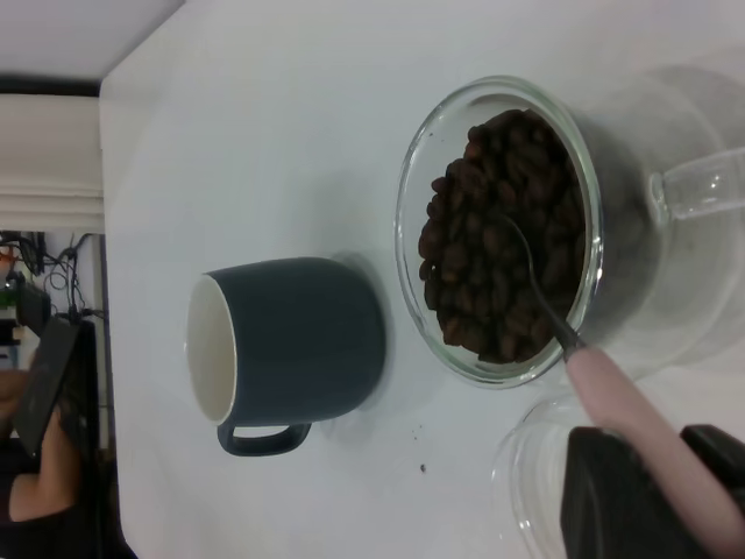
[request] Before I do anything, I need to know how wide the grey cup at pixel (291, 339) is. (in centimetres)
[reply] 11.2 cm
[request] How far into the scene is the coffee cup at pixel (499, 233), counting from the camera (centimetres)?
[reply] 21.1 cm
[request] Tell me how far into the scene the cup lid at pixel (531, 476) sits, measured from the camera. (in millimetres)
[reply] 303 mm
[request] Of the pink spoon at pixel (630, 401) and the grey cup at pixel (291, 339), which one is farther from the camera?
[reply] the grey cup
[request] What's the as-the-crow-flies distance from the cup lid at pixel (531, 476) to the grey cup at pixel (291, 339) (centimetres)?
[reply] 13.1 cm
